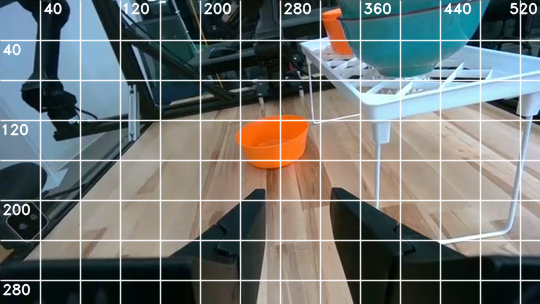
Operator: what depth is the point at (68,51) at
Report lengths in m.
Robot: 2.598 meters
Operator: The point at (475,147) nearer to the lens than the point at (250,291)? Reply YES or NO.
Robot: NO
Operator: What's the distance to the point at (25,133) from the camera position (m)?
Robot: 2.197 meters
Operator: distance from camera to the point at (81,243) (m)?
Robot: 0.356 meters
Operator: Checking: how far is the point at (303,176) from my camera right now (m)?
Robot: 0.400 meters
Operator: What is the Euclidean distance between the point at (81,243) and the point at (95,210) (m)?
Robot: 0.075 meters
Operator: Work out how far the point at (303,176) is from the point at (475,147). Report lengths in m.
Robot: 0.245 meters
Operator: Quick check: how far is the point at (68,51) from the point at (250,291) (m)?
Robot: 3.358 meters
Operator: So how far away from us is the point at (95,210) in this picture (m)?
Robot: 0.421 meters
